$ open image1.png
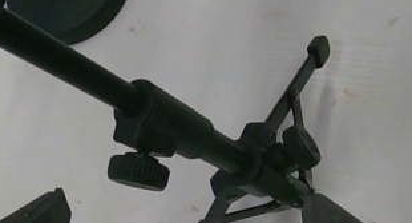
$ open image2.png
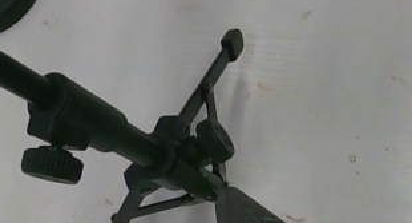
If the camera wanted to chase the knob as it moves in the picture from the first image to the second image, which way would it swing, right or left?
left
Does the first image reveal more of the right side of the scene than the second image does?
no
